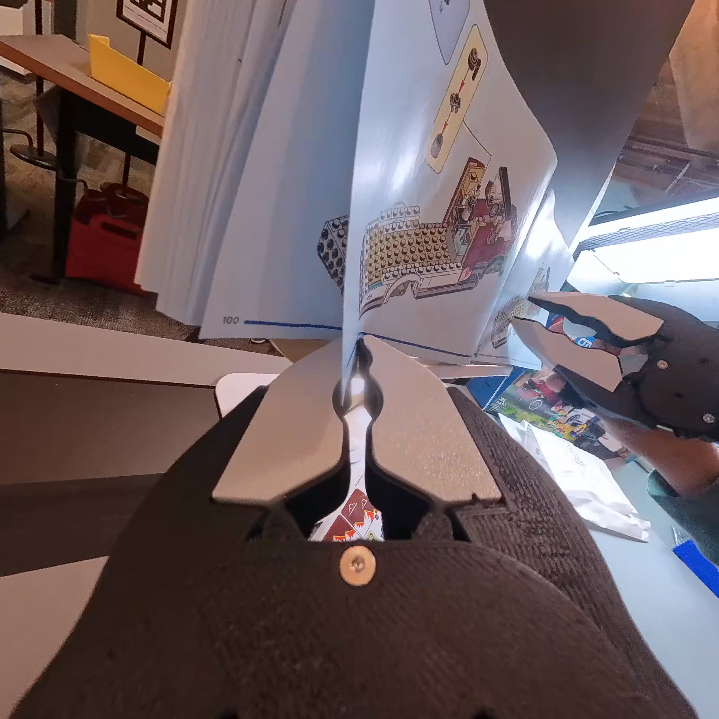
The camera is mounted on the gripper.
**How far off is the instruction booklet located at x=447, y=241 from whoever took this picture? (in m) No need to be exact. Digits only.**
0.15

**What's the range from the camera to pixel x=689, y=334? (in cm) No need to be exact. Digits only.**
22

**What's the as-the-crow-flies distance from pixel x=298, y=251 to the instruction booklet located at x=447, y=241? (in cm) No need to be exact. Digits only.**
9

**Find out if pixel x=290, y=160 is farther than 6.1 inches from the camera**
No.

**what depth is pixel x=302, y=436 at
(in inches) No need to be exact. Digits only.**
3

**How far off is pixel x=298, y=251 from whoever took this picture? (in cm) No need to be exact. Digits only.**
10

